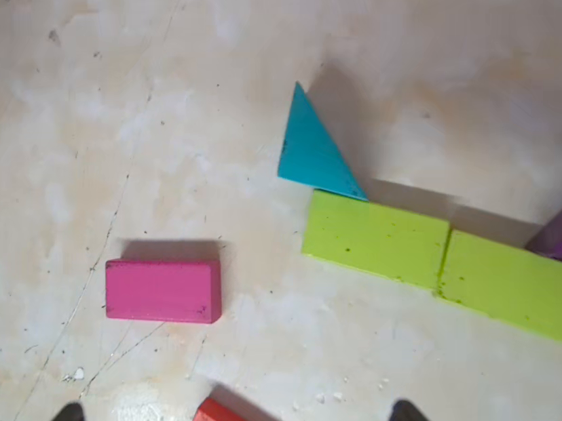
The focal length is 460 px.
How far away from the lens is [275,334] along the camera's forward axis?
0.778ft

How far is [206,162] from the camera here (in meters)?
0.242

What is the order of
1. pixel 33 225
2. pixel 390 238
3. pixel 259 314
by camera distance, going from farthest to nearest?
pixel 33 225 > pixel 259 314 > pixel 390 238

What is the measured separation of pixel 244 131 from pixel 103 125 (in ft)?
0.280

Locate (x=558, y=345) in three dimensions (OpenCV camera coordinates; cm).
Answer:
(11.7, 5.3, 21.4)

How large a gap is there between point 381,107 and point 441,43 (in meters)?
0.038

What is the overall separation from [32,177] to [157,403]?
5.68 inches

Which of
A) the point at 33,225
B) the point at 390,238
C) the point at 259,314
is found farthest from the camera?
the point at 33,225

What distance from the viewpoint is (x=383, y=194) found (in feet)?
0.740

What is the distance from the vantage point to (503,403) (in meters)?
0.218

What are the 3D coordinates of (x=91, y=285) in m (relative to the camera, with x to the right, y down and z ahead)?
(-0.110, 0.040, 0.256)

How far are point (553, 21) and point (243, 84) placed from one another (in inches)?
5.64

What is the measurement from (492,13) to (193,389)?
226mm

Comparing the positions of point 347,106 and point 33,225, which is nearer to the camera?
point 347,106

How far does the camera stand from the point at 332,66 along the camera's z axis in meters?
0.229

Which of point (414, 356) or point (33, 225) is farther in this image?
point (33, 225)

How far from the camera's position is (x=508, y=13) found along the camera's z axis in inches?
8.45

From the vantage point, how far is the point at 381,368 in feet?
0.746

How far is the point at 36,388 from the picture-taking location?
26.4 centimetres

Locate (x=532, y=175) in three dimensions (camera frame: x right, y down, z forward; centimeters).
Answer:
(10.9, -1.5, 21.4)

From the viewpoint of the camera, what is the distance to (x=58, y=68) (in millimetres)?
258

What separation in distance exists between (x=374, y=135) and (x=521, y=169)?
0.064 m

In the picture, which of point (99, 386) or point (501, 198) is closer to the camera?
point (501, 198)
